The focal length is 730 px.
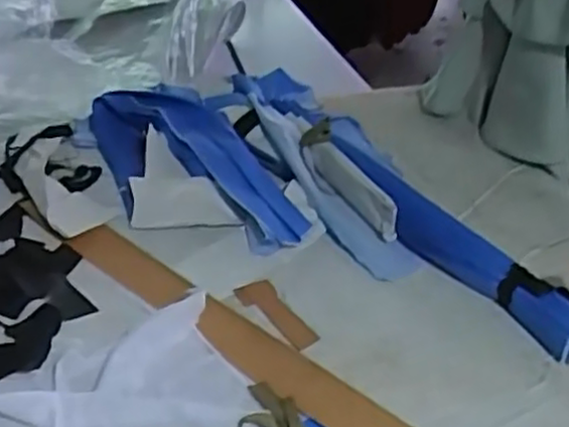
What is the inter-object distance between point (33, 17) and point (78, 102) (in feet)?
0.963

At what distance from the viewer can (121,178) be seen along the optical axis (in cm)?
89.0

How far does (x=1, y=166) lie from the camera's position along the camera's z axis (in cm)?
85.2

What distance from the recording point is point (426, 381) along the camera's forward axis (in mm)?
679

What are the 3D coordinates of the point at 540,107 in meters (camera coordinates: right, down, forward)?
(0.346, -0.144, 0.999)

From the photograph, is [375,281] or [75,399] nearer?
[75,399]

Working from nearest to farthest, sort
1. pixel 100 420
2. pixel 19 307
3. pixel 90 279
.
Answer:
pixel 100 420
pixel 19 307
pixel 90 279

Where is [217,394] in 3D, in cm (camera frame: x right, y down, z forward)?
(-5.8, 15.6, 62.6)

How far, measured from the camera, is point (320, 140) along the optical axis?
0.934m

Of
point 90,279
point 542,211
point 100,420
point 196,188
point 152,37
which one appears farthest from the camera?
point 152,37

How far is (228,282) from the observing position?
79.0 cm

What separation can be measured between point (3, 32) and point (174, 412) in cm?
83.8

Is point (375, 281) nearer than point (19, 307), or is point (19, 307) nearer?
point (19, 307)

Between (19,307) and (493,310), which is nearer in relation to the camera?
(19,307)

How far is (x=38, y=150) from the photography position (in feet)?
2.861

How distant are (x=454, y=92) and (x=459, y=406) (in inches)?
22.76

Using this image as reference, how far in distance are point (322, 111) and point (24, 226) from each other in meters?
0.480

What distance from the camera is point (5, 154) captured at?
0.882 metres

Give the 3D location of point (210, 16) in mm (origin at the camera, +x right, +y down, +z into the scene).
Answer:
(-127, -341, 1261)

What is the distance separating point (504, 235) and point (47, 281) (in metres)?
0.529

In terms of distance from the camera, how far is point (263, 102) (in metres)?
1.005

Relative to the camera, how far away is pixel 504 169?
100.5 cm

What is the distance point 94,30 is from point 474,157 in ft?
2.326
